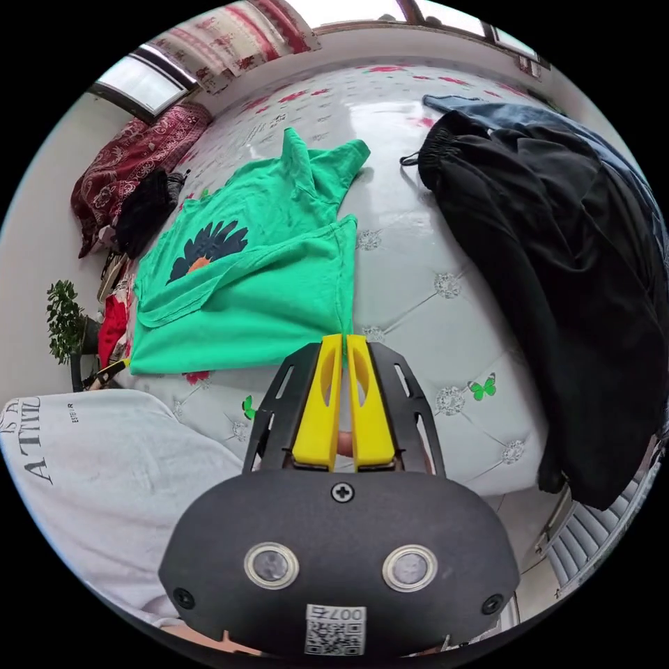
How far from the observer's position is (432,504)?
1.53 inches

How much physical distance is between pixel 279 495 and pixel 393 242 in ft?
1.001

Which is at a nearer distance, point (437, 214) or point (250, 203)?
point (437, 214)

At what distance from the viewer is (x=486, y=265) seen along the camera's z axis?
192 millimetres

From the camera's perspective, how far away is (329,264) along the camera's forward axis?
0.260m

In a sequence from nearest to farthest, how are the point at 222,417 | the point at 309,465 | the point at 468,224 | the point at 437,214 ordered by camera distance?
the point at 309,465, the point at 468,224, the point at 437,214, the point at 222,417

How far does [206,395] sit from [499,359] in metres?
0.494

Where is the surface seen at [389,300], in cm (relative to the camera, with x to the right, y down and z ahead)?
(7.3, -5.7, 25.4)

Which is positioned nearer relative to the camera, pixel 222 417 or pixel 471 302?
pixel 471 302

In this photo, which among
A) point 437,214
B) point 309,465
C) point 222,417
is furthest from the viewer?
point 222,417

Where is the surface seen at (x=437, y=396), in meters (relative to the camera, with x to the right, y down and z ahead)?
(0.131, 0.069, 0.225)

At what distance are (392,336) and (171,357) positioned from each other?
45.9cm

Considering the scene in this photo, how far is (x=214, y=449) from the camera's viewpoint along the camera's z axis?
30.1 cm

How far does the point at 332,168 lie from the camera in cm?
28.1

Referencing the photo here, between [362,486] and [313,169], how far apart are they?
1.417 feet

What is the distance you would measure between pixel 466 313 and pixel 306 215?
299 mm

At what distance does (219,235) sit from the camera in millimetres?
379

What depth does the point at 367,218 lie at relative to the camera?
0.276 m

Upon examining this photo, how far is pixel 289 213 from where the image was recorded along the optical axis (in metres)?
0.319

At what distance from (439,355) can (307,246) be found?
0.237 meters

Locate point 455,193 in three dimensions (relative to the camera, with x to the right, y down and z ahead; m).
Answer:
(0.157, -0.193, 0.183)

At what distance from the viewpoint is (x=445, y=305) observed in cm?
23.3

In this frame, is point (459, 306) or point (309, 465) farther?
point (459, 306)
